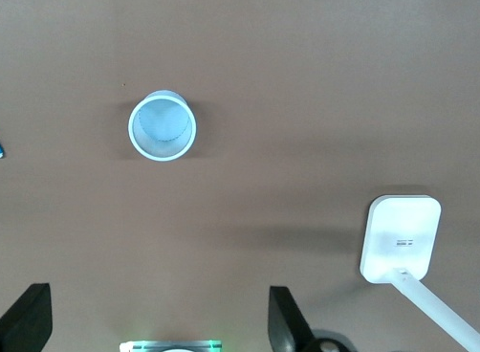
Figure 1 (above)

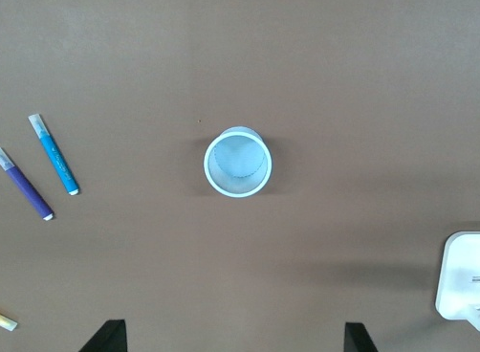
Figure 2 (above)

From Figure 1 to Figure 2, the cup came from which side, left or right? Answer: left
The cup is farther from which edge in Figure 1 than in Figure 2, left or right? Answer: right
